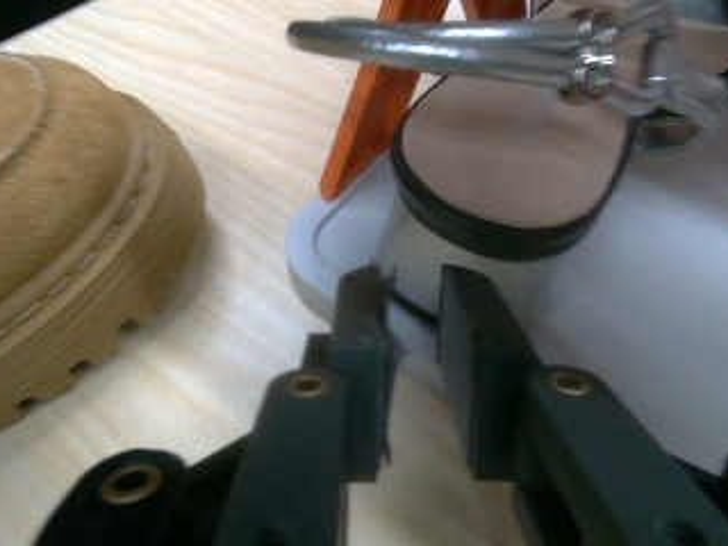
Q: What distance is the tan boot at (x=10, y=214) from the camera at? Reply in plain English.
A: Depth: 11 centimetres.
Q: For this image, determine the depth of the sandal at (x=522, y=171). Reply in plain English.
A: 11 centimetres from the camera.
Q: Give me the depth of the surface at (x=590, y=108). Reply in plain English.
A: Its depth is about 12 centimetres.
